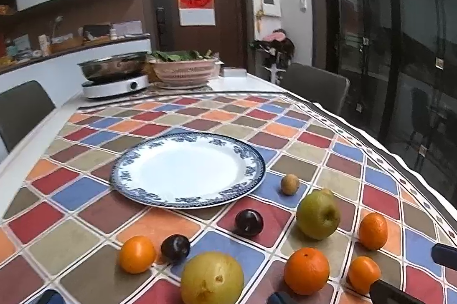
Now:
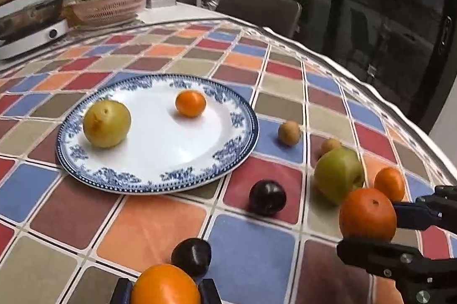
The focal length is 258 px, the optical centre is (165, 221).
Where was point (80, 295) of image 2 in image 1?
[94, 259]
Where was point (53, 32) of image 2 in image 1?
[134, 84]
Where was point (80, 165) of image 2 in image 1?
[124, 183]
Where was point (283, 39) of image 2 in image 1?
[328, 114]
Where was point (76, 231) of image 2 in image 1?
[107, 222]
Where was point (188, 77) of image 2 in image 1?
[226, 138]
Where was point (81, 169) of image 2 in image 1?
[123, 186]
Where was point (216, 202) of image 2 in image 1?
[211, 223]
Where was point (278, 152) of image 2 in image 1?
[275, 198]
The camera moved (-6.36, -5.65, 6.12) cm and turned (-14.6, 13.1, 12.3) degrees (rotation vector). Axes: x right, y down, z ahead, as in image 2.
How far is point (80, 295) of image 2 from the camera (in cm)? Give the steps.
In image 1: (94, 259)
Lens distortion: too large to triangulate
Estimated depth: about 17.3 cm
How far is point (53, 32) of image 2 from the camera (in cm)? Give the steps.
In image 1: (134, 84)
Lens distortion: too large to triangulate
Estimated depth: about 52.4 cm
